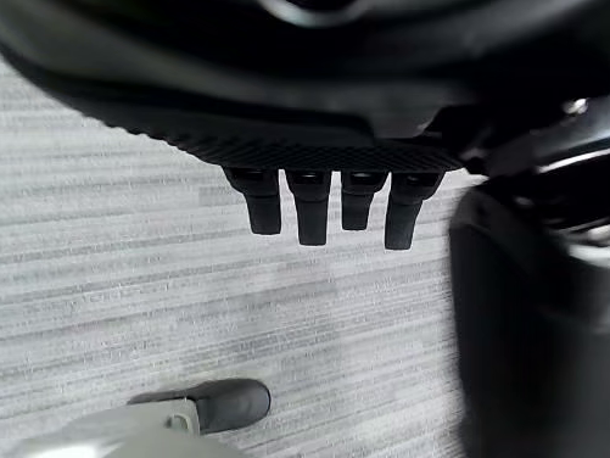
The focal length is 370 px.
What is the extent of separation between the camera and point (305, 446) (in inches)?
21.80

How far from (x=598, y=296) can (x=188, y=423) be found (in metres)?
0.409

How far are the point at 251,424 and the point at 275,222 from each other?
1.520 feet

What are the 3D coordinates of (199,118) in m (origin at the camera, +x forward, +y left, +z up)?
(0.069, 0.018, 0.019)

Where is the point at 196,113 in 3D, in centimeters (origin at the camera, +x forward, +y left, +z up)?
(6.7, 1.8, 2.0)

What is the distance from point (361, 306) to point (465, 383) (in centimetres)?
52.1

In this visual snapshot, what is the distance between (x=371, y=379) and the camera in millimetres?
591

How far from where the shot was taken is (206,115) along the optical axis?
68mm

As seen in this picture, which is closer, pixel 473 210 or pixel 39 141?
pixel 473 210

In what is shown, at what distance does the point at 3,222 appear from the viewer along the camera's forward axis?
578 mm

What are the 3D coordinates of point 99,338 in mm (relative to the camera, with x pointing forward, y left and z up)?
(559, 288, -155)

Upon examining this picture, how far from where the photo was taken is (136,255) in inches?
23.21

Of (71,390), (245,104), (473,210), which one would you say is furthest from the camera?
(71,390)

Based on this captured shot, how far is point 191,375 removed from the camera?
55.9cm

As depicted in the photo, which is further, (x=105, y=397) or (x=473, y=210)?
(x=105, y=397)

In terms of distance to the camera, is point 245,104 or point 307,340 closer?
point 245,104

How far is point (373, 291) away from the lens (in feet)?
2.046

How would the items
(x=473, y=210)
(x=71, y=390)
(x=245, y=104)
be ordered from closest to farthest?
1. (x=245, y=104)
2. (x=473, y=210)
3. (x=71, y=390)

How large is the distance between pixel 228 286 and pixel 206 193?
15.6cm

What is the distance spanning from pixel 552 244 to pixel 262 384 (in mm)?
553

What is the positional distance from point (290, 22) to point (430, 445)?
690 millimetres

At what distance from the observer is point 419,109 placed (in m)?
0.060

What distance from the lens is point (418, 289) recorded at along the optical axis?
0.638 metres
